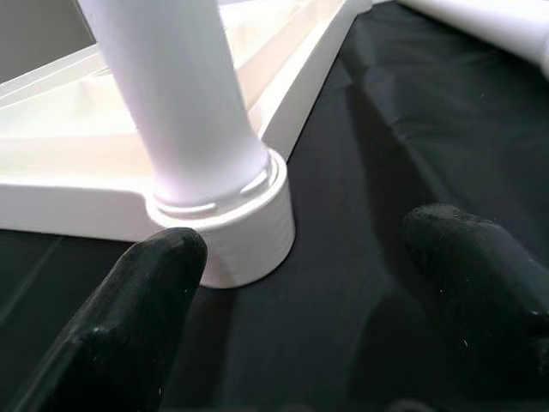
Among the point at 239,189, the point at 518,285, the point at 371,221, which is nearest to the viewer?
the point at 518,285

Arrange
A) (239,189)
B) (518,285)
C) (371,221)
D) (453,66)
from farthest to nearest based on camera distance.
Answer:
(453,66) → (371,221) → (239,189) → (518,285)

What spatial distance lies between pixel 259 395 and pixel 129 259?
59 millimetres

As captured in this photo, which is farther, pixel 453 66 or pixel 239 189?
pixel 453 66

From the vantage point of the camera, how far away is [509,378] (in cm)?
6.3

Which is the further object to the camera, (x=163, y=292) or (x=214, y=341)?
(x=214, y=341)

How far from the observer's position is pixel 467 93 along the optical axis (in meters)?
0.231

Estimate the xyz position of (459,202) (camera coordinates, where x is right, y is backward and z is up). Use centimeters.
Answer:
(7.9, -14.9, 0.0)

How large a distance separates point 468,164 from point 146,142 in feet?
0.487

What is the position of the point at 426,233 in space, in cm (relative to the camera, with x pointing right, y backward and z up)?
(3.9, -8.8, -0.8)

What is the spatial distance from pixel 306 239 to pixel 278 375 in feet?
0.192

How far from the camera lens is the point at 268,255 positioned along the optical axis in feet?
0.418

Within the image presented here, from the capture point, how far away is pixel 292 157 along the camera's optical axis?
204 mm

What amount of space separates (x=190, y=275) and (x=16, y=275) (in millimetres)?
124

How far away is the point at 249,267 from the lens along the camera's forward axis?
0.413 feet

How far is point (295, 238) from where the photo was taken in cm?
15.1

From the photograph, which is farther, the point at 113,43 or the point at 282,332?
the point at 282,332

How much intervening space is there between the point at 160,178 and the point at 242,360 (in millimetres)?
64

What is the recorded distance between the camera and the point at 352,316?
4.65 inches

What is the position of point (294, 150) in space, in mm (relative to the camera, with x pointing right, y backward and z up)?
(12, -209, 31)

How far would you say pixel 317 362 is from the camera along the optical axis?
108 millimetres

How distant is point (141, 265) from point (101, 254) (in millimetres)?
104

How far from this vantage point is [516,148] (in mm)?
174
